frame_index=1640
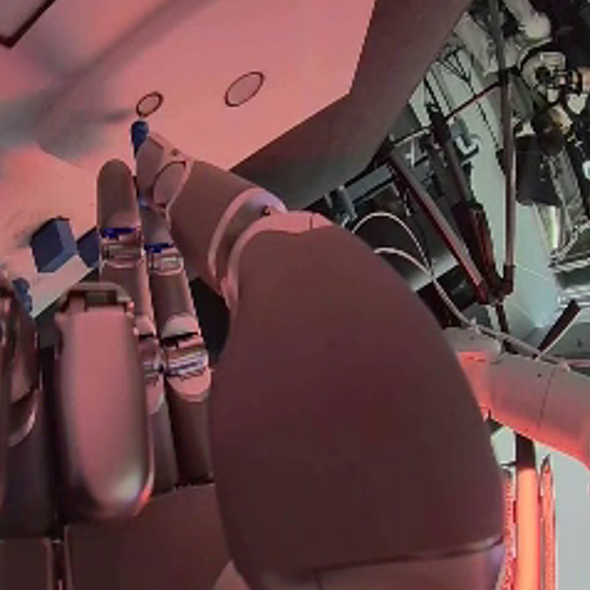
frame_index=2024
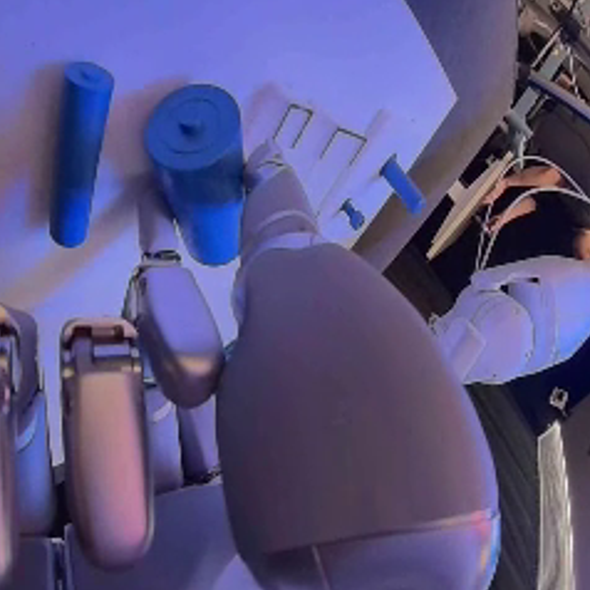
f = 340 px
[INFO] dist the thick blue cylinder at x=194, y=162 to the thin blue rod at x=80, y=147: 3.6 centimeters.
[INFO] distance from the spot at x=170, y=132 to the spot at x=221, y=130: 1.8 centimeters.
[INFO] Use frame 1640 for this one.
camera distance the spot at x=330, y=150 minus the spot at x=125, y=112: 27.5 centimeters.
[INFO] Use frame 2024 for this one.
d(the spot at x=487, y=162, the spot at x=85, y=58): 173.1 centimeters.
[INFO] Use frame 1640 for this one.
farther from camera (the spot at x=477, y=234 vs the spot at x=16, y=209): The spot at x=477, y=234.
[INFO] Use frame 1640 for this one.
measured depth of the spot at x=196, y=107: 14.5 centimeters.
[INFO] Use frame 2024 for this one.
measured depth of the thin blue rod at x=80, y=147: 7.7 centimeters.
